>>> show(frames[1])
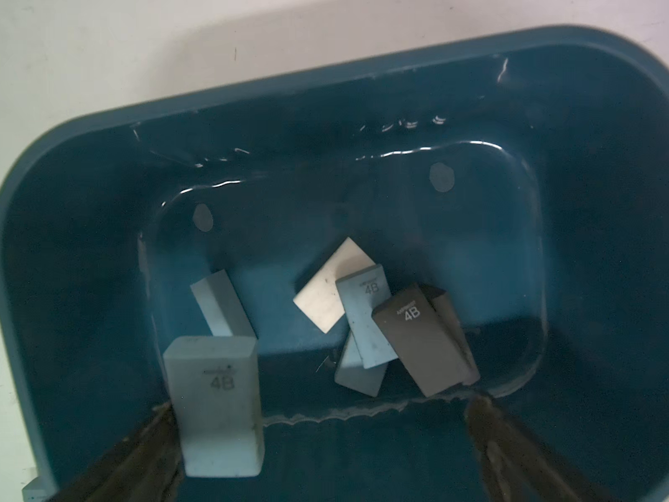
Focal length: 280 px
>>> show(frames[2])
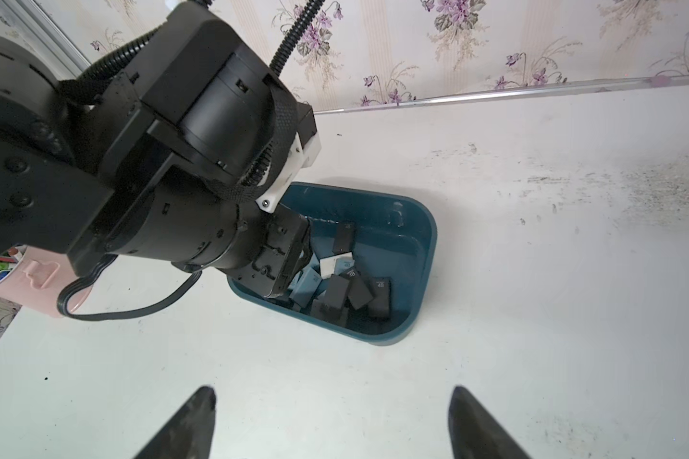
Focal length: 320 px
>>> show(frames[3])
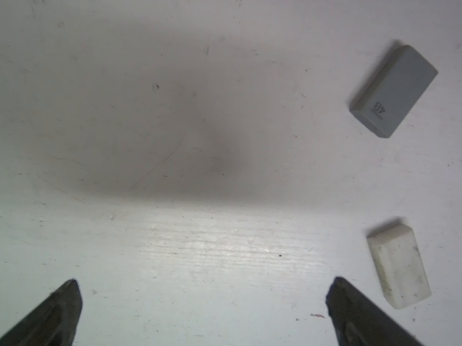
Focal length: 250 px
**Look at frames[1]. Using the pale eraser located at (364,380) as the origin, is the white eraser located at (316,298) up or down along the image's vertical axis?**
Up

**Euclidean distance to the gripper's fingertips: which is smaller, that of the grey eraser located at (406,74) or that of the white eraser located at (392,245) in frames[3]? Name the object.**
The white eraser

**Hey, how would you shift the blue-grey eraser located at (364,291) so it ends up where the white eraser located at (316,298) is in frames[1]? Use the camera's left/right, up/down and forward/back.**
0.024 metres to the left, 0.005 metres down, 0.011 metres forward

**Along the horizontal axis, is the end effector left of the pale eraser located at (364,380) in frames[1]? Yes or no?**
Yes

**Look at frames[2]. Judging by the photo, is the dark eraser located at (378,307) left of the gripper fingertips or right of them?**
Right

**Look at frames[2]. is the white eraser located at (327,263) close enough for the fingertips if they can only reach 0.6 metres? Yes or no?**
Yes

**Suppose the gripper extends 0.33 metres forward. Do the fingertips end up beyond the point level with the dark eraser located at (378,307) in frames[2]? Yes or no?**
Yes

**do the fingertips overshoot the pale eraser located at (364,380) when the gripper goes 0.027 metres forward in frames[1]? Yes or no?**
No

